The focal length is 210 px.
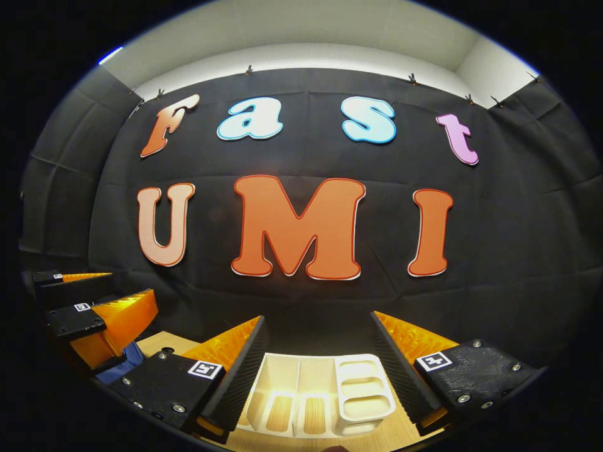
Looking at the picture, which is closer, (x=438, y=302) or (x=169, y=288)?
(x=438, y=302)

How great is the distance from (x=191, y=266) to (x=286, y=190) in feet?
1.313

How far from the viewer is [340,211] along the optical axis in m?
0.507

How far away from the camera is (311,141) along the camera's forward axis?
54.4cm

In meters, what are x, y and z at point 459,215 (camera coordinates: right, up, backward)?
(0.499, 0.044, -0.492)

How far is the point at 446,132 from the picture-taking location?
52.1 centimetres

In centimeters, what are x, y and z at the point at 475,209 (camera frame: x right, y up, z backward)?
(58.5, 6.7, -48.8)

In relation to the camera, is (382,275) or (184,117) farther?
(184,117)

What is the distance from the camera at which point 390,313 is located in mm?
505

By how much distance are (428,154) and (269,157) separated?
0.499m

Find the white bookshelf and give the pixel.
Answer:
(320, 395)

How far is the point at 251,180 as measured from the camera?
1.769 feet

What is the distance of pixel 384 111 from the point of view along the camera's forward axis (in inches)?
21.45

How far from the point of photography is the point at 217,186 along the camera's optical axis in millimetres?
556

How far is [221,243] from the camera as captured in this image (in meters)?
0.549

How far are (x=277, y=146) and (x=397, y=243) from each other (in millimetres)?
466

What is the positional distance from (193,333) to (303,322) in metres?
0.467
